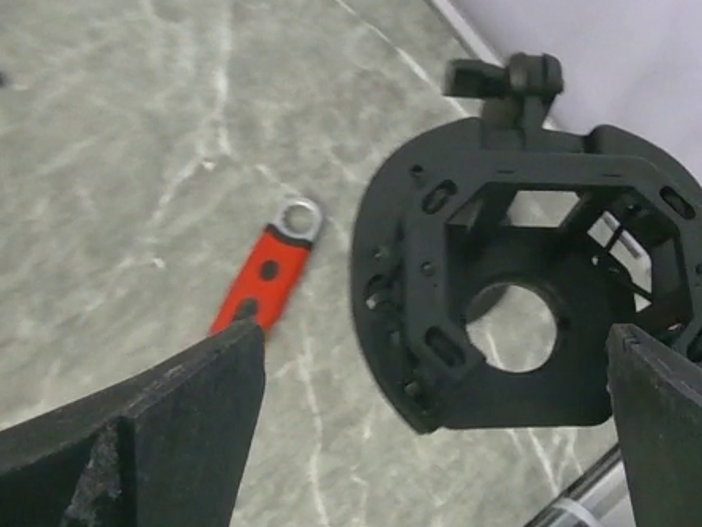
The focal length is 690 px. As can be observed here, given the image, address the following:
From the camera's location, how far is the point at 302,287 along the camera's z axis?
0.462 metres

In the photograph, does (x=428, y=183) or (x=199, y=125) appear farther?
(x=199, y=125)

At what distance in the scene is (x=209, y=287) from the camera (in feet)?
1.520

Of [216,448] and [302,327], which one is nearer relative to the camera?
[216,448]

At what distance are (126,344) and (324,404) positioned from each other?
0.424 ft

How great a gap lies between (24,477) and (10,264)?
43.1 centimetres

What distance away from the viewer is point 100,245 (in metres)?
0.469

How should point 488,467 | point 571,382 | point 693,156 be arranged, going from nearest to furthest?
1. point 571,382
2. point 693,156
3. point 488,467

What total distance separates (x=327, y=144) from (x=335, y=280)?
0.095 metres

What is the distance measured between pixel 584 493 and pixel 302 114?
319mm

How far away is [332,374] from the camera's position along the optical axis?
1.482 ft

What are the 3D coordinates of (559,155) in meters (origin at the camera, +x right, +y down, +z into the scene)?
(0.055, -0.029, 0.176)

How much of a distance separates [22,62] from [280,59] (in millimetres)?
169

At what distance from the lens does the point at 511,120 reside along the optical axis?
0.622ft

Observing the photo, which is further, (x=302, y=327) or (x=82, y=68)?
(x=82, y=68)

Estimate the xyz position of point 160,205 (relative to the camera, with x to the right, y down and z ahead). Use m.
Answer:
(-0.123, -0.038, 0.474)

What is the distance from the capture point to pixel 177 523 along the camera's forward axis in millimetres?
111

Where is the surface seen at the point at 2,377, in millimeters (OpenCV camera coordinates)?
(-210, 70, 455)

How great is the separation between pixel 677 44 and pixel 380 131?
20.5cm

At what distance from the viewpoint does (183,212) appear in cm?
47.3

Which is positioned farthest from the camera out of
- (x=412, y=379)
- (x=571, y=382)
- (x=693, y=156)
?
(x=693, y=156)

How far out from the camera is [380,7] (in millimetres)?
500

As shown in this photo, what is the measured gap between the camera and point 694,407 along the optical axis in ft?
0.291
